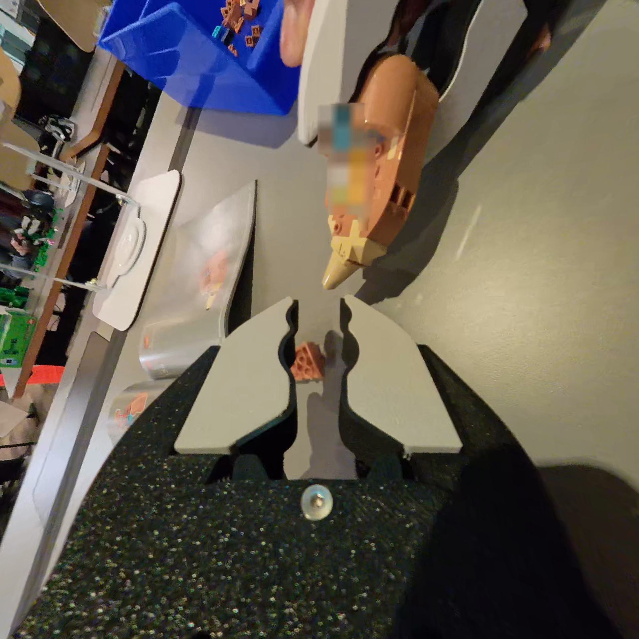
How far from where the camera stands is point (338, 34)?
0.299 feet

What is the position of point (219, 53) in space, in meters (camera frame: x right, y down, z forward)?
(-0.073, -0.194, 0.195)

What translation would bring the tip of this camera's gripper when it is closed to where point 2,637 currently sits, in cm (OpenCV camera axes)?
(-40.9, 42.0, 20.2)

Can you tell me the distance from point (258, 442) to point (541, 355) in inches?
4.65

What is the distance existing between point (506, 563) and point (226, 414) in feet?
0.205

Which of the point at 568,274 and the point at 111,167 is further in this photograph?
the point at 111,167

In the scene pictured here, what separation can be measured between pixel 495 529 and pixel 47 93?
8.594 ft

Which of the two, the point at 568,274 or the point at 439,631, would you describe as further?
the point at 568,274

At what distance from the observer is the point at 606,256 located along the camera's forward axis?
0.108 meters

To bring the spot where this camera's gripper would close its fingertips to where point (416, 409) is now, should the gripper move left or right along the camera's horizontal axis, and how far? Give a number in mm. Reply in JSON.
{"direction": "right", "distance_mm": 27}

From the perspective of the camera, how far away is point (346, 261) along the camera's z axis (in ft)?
0.426

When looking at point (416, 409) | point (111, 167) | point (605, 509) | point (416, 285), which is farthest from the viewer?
point (111, 167)

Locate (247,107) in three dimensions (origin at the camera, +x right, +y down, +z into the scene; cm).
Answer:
(-7.5, -21.9, 27.8)

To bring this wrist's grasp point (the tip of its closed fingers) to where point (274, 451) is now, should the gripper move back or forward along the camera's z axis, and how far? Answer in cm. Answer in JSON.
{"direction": "back", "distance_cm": 7.1}

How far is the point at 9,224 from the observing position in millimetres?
1474

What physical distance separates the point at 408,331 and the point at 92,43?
2080 mm

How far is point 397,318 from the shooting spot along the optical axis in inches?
5.92

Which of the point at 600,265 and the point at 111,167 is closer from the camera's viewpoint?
the point at 600,265

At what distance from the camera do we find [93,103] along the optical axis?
1327 mm

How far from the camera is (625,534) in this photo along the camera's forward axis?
9.0cm

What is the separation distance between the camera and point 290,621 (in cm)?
3.7

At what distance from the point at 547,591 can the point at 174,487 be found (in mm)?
66

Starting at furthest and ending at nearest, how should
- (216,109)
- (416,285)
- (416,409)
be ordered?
1. (216,109)
2. (416,285)
3. (416,409)

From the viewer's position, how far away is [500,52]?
0.118 m

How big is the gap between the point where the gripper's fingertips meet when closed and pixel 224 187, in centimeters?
22.0

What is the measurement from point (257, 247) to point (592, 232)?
0.688 feet

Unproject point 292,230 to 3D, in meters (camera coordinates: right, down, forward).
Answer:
(-0.022, -0.071, 0.214)
